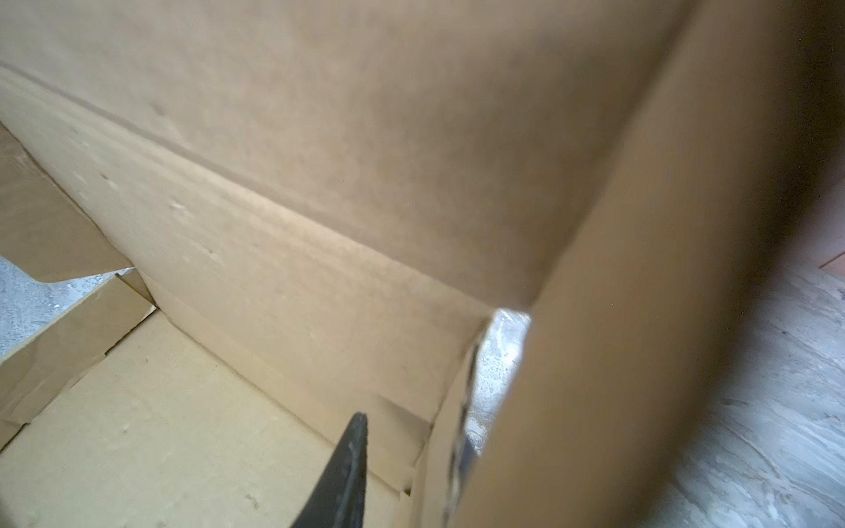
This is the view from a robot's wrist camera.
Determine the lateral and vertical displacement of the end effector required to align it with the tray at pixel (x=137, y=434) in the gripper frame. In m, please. left by 0.193, down by 0.120
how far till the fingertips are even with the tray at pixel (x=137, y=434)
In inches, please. 3.2
